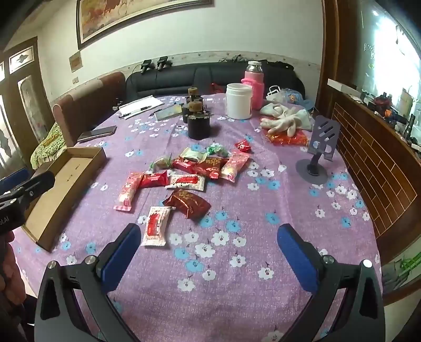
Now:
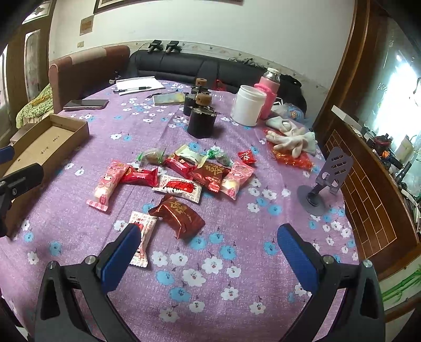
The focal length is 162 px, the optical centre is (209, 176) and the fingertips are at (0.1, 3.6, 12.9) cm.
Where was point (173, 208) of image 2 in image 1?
[181, 196]
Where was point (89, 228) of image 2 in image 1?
[118, 226]
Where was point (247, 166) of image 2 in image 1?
[243, 153]
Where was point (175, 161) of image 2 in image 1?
[180, 162]
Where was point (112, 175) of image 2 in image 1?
[131, 183]
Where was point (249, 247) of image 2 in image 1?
[252, 219]
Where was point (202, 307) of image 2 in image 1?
[214, 275]
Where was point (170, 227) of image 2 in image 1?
[183, 213]
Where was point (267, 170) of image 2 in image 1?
[263, 153]
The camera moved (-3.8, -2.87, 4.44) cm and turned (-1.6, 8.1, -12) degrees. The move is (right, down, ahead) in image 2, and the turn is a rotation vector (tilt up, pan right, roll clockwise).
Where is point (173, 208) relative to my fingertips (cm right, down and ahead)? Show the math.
In image 1: (181, 196)
Lens distortion: small
Corrected for the turn = (181, 196) rotated by (1.6, -8.1, 12) degrees = (154, 183)
Parallax in y = 183 − 208 = -25 px
Pixels from centre = 183 − 176 = 7 px
Depth = (focal length × move down − pixels from centre × move ahead) ÷ parallax = (162 × (-2.87) − 7 × 4.44) ÷ (-25) = (-464.94 − 31.08) ÷ (-25) = -496.02 ÷ (-25) = 19.8 cm
Right of the camera ≈ -4.6 cm
Down from the camera ≈ 4.0 cm
Offset = (right, down, depth) − fingertips = (-4.6, 4.0, 19.8) − (0.1, 3.6, 12.9) = (-4.7, 0.4, 6.9) cm
If I closed now, would that point be between the fingertips? no
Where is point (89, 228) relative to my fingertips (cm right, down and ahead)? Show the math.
In image 1: (118, 226)
Lens distortion: too large to triangulate
Estimated depth ≈ 16.8 cm
Right of the camera ≈ -16.4 cm
Down from the camera ≈ 7.0 cm
Offset = (right, down, depth) − fingertips = (-16.4, 7.0, 16.8) − (0.1, 3.6, 12.9) = (-16.5, 3.4, 3.9) cm
If I closed now, would that point be between the fingertips? no
